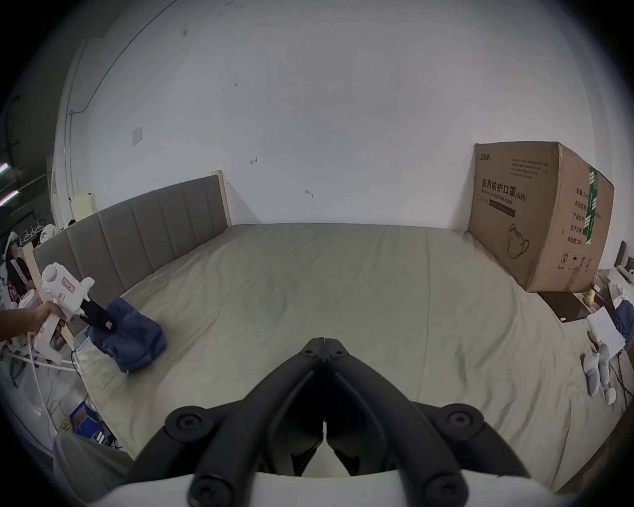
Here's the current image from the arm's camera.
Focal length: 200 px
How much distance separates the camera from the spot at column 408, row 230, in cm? 91.6
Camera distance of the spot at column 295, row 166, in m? 1.037
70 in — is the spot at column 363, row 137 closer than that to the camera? Yes.
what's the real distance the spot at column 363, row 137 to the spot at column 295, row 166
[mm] 403
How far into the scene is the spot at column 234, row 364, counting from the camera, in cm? 31.9
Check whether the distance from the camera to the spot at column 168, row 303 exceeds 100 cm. No.
